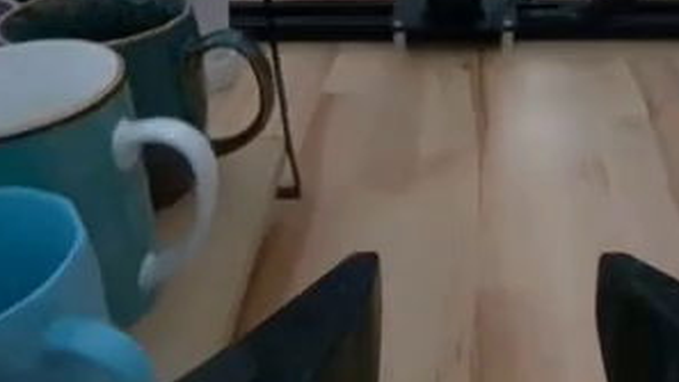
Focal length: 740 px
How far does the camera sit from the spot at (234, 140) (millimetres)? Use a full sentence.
From where the picture was taken, the spot at (234, 140) is about 436mm away.
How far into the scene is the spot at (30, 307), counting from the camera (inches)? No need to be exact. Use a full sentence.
The spot at (30, 307) is at a depth of 9in.
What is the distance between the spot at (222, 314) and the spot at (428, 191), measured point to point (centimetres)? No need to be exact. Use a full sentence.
A straight line from the spot at (222, 314) to the spot at (428, 191) would be 20cm long.
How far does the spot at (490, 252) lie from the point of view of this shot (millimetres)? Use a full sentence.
The range from the camera to the spot at (490, 252) is 456mm.
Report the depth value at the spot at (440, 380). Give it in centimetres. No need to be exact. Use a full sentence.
From the viewpoint of this photo, the spot at (440, 380) is 37cm away.
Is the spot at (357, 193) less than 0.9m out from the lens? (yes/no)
Yes.
